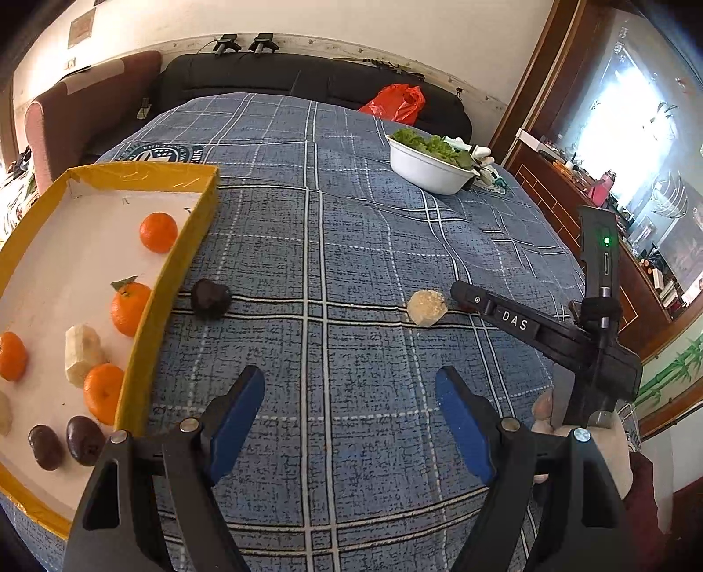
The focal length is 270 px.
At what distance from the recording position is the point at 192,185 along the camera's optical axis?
229 mm

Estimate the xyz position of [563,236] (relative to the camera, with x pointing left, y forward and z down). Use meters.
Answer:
(-0.879, 0.839, -0.248)

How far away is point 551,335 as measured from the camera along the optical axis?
0.396 ft

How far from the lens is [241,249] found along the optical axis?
220 mm

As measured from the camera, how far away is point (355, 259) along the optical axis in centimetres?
24.8

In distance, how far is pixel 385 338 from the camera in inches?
7.98

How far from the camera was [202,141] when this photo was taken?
329 millimetres

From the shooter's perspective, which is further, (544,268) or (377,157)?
(377,157)

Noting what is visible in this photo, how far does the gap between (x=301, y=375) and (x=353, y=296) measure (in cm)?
8.0

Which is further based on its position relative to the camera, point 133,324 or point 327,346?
point 327,346

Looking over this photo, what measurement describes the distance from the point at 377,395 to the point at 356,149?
399 millimetres

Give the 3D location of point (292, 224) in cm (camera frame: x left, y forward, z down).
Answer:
(5.6, 25.6, -7.0)

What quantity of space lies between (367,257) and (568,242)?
1044mm

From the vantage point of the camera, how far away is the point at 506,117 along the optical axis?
1184mm

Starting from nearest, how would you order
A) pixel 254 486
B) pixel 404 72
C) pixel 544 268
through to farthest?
pixel 254 486, pixel 544 268, pixel 404 72

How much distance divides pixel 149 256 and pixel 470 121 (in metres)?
1.950

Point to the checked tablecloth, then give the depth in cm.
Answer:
(351,228), 26.6 cm

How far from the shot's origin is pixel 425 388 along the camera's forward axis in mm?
185
